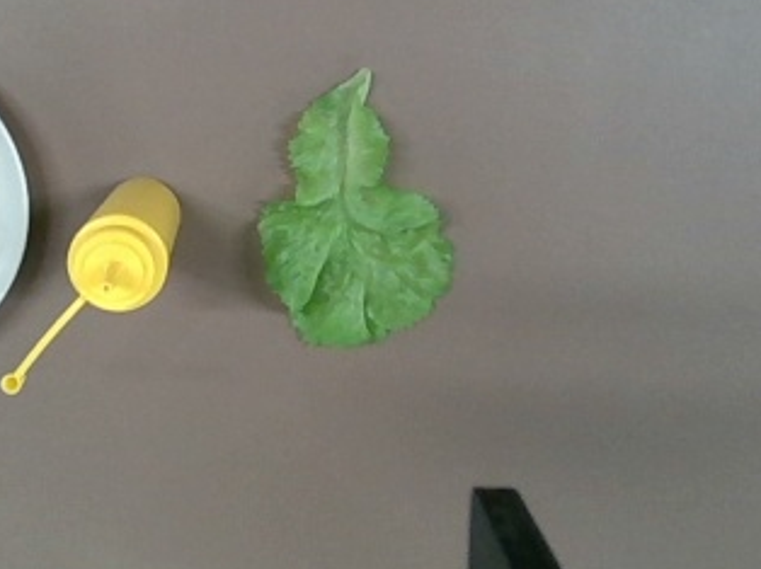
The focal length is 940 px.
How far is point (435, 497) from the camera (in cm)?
61.5
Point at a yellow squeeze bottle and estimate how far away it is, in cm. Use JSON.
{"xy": [122, 250], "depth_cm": 43.8}
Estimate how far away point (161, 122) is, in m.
0.579
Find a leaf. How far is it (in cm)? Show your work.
Position in the image: (359, 255)
Edges: (297, 132), (395, 329)
Apparent size = √((395 − 297)² + (329 − 132)²) = 220 px
True size ≈ 13.9 cm
Depth = focal length × true size ÷ apparent size = 940 × 13.9 ÷ 220 = 59.4 cm
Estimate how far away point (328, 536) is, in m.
0.617
